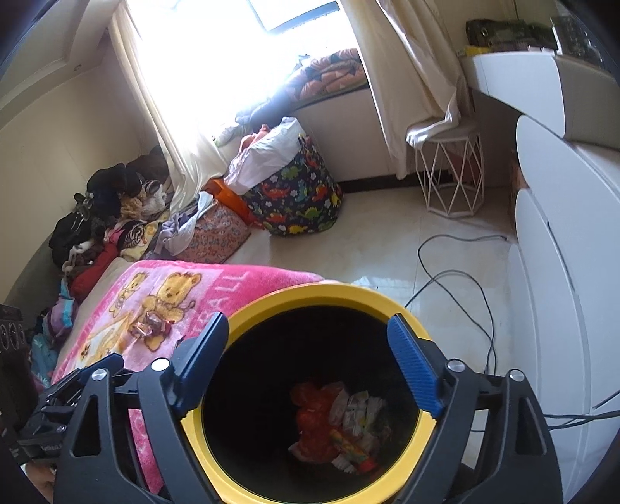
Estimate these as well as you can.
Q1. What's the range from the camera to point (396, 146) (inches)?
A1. roughly 40.0 in

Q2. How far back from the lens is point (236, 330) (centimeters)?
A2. roughly 28.2 cm

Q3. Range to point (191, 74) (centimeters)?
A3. roughly 155.1 cm

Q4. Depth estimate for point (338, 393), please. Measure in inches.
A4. roughly 13.8 in

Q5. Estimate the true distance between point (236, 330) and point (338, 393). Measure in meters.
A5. roughly 0.209 m

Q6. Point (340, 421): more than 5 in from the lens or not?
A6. yes

